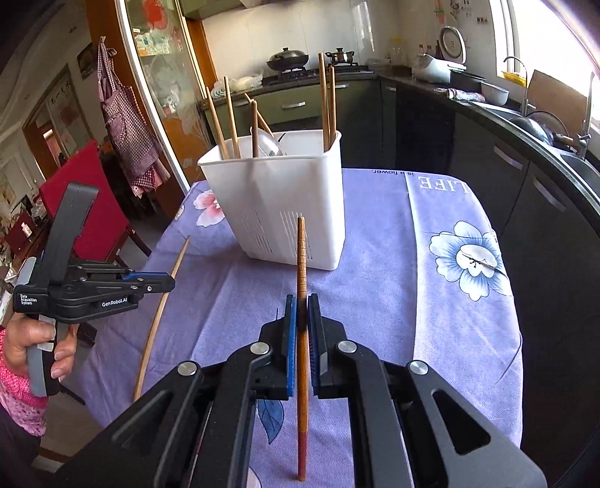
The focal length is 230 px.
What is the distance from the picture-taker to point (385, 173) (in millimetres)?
414

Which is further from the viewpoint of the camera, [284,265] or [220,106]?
[220,106]

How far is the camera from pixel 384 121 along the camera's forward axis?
4.565 feet

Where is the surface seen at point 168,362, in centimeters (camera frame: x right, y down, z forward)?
(-16.1, 14.2, 23.0)

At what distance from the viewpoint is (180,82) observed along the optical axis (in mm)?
1073

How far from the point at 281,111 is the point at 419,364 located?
5.121 ft

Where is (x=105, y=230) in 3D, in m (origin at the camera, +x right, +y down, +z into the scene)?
(-1.049, -0.094, 0.934)

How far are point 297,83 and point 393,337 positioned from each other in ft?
5.089

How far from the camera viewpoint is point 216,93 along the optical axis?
1.420 metres

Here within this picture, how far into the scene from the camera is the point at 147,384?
0.207 meters

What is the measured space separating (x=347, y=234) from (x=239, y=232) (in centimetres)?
14.9

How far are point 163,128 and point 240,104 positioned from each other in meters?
0.591

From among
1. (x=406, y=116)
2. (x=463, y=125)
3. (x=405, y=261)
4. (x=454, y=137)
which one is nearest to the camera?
(x=405, y=261)

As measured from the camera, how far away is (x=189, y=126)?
121.5 cm

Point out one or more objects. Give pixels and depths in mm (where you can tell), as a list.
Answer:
- sink (525, 131)
- checked apron (128, 128): 821 mm
- dark brown chopstick (301, 255): 144 mm
- holder (278, 207): 225 mm

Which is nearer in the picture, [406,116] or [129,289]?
[129,289]

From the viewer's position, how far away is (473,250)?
0.258 meters

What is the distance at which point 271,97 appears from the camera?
124.0 centimetres
